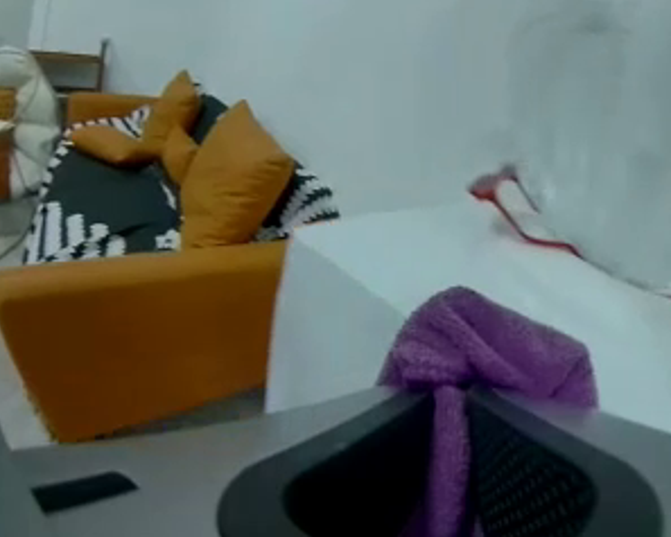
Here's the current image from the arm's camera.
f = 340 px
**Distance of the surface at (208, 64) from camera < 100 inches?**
yes

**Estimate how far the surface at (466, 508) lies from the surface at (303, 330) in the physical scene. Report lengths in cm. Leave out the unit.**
12.8

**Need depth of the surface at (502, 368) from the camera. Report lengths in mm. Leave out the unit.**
98

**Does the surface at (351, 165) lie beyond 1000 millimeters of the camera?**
no

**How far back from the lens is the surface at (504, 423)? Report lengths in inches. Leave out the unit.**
3.3

